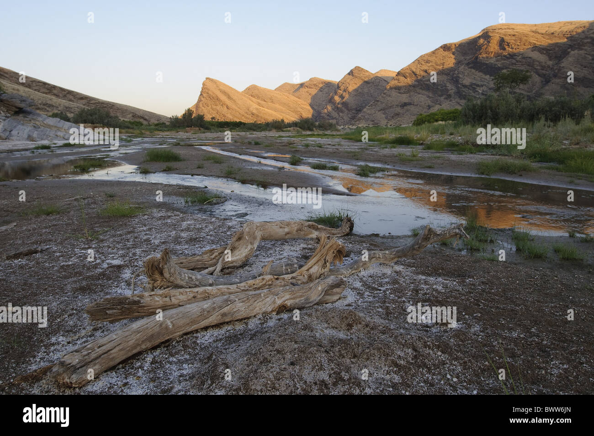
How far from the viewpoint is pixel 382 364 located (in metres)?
2.51

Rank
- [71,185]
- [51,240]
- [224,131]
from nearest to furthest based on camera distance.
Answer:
[51,240] < [71,185] < [224,131]

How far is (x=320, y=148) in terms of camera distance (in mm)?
23234

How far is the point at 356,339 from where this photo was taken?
2791mm

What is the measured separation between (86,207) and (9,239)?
2123mm

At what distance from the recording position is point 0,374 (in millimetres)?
2488

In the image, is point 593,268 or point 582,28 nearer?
point 593,268

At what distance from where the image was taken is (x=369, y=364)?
251 cm

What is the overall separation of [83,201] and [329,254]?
6.40 m

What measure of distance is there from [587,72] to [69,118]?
65423 mm

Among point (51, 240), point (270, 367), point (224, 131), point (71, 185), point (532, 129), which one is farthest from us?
point (224, 131)

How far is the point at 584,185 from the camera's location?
10.0 meters

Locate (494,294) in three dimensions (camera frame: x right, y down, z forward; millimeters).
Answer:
(1952, 755, 3742)

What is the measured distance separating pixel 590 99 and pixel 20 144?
35.9 m

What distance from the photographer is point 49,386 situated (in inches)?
92.4

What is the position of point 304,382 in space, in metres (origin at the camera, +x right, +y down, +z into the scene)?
(0.05, 1.01, 2.33)

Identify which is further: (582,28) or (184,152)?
(582,28)

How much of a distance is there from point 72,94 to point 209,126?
3302cm

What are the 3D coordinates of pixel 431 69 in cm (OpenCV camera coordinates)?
(2836, -3131, 7994)

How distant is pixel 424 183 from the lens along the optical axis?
11492 mm

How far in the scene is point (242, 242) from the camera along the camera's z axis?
4.26 metres

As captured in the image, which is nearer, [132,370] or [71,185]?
[132,370]

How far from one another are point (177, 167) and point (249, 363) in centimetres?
1327
